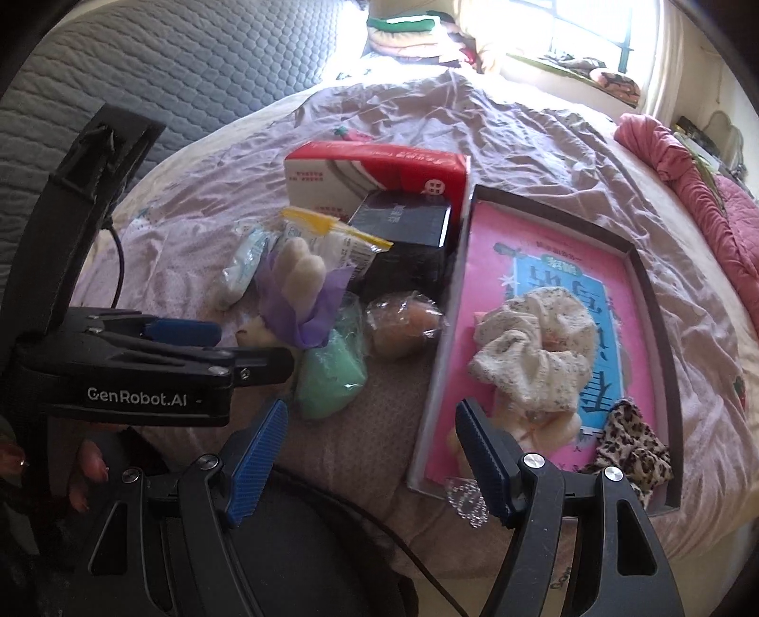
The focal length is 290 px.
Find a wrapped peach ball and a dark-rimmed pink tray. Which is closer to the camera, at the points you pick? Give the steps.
Wrapped peach ball: pixel (403, 323), depth ≈ 17.3 cm
Dark-rimmed pink tray: pixel (545, 265), depth ≈ 25.6 cm
Depths: 17.3 < 25.6
Answer: wrapped peach ball
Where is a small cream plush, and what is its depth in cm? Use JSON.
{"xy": [550, 427], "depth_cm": 13.7}
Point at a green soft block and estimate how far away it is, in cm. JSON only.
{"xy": [333, 379], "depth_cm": 16.3}
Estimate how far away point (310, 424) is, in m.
0.190
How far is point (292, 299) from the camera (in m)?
0.143
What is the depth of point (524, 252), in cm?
26.5
